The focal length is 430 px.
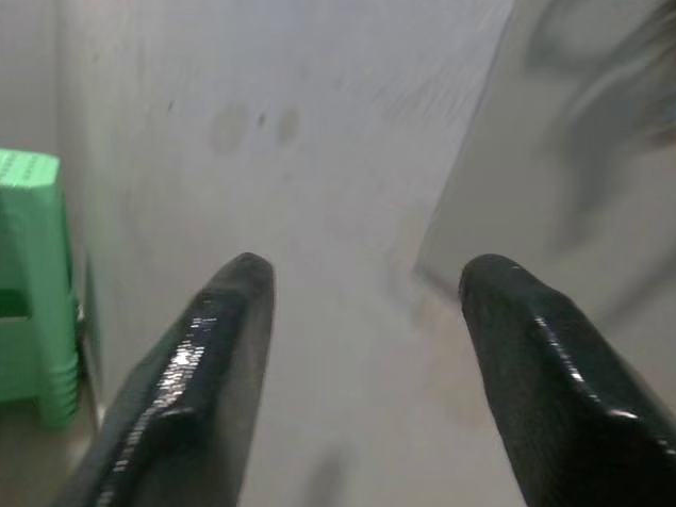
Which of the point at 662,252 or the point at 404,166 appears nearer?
the point at 662,252

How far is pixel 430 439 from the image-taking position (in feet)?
0.647

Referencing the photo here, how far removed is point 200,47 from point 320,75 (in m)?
0.215

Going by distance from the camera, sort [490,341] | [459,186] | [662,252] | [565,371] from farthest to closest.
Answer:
[459,186] → [662,252] → [490,341] → [565,371]

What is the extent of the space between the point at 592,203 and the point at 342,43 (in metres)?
0.165

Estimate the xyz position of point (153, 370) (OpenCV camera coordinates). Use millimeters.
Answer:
(-26, 17, 62)

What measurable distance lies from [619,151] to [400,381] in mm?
136

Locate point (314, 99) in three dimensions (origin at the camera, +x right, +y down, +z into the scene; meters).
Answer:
(-0.014, -0.095, 0.266)

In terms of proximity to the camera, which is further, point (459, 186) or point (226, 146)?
point (226, 146)

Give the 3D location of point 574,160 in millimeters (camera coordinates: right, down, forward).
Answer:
(79, -31, 144)

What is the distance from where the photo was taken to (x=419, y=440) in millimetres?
203

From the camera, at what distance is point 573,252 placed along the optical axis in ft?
0.475

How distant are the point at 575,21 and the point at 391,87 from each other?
8.8 centimetres

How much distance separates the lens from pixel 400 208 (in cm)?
21.0

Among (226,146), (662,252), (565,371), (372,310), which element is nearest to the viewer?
(565,371)

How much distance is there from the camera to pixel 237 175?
0.355 m

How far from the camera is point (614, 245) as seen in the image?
13.5cm

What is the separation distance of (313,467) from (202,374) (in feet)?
0.832

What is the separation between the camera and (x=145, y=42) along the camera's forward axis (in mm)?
572

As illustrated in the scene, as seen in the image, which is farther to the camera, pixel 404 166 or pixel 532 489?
pixel 404 166

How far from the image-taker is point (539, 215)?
0.506ft

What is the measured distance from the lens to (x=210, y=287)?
3.19 inches

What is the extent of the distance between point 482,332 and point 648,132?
8.7 cm
